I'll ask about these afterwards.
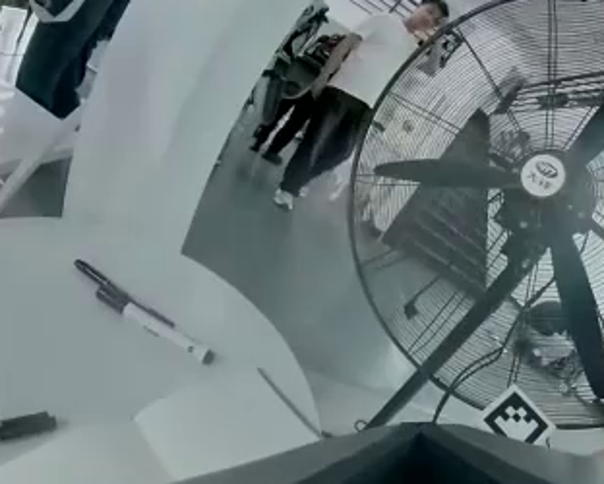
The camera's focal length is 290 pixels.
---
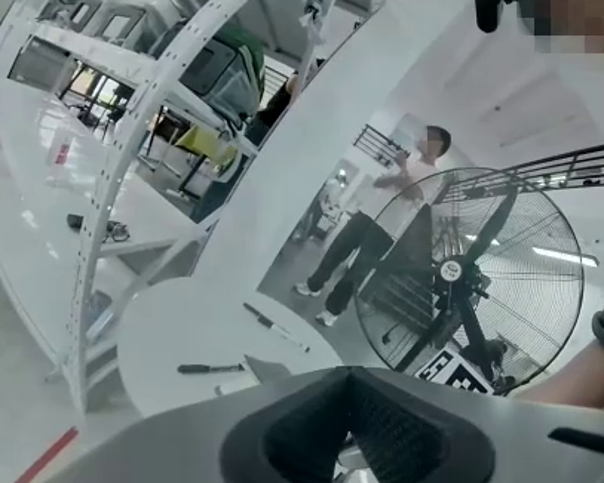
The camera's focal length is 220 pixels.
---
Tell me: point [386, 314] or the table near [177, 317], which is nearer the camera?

the table near [177, 317]

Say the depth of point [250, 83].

589 millimeters

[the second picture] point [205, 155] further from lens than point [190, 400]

yes

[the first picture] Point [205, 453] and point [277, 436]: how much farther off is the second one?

43 millimeters

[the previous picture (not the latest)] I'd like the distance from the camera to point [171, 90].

506 millimeters

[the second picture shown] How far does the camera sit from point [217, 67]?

497 millimeters

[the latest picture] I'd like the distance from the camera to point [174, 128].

2555 millimeters

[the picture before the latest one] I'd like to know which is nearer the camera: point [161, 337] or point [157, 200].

point [161, 337]

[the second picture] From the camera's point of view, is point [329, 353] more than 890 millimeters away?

no

